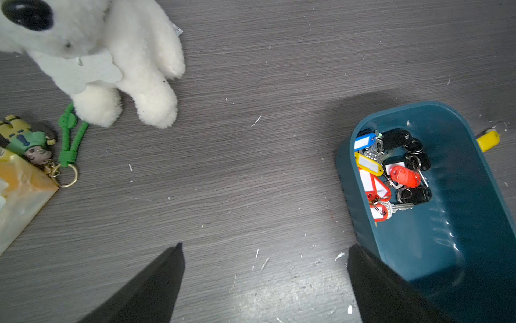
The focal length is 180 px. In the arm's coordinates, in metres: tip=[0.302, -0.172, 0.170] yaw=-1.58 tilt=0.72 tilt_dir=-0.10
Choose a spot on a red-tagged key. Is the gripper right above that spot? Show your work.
Red-tagged key: pixel (404, 176)
Where the gripper would land: (253, 225)
Error right in the image ≈ 0.216 m
Error up in the image ≈ 0.062 m
Image right, in the arm's axes = (cos(yaw), sin(yaw)) = (cos(-1.58), sin(-1.58)) = (-0.009, -1.000)
Image up, in the arm's axes = (-sin(yaw), cos(yaw)) = (1.000, -0.009)
Move = error right * image right + error up * image up = 0.216 * (-0.009, -1.000) + 0.062 * (1.000, -0.009) = (0.060, -0.217) m
Goal = tip + move = (0.302, -0.172) + (0.060, -0.217) = (0.362, -0.389) m
Distance to move = sqrt(0.060^2 + (-0.217)^2) = 0.225 m
Lined up (within 0.02 m)? 0.225 >= 0.02, so no
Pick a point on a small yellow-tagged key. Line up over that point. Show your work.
Small yellow-tagged key: pixel (366, 163)
Where the gripper would land: (253, 225)
Error right in the image ≈ 0.160 m
Error up in the image ≈ 0.079 m
Image right, in the arm's axes = (cos(yaw), sin(yaw)) = (cos(-1.58), sin(-1.58)) = (-0.009, -1.000)
Image up, in the arm's axes = (-sin(yaw), cos(yaw)) = (1.000, -0.009)
Move = error right * image right + error up * image up = 0.160 * (-0.009, -1.000) + 0.079 * (1.000, -0.009) = (0.078, -0.161) m
Goal = tip + move = (0.302, -0.172) + (0.078, -0.161) = (0.380, -0.333) m
Distance to move = sqrt(0.078^2 + (-0.161)^2) = 0.179 m
Lined up before moving (within 0.02 m)? 0.179 >= 0.02, so no
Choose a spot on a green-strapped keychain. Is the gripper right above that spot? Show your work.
Green-strapped keychain: pixel (67, 158)
Where the gripper would land: (253, 225)
Error right in the image ≈ -0.250 m
Error up in the image ≈ 0.082 m
Image right, in the arm's axes = (cos(yaw), sin(yaw)) = (cos(-1.58), sin(-1.58)) = (-0.009, -1.000)
Image up, in the arm's axes = (-sin(yaw), cos(yaw)) = (1.000, -0.009)
Move = error right * image right + error up * image up = -0.250 * (-0.009, -1.000) + 0.082 * (1.000, -0.009) = (0.084, 0.249) m
Goal = tip + move = (0.302, -0.172) + (0.084, 0.249) = (0.386, 0.077) m
Distance to move = sqrt(0.084^2 + 0.249^2) = 0.263 m
Lined up (within 0.02 m)? 0.263 >= 0.02, so no
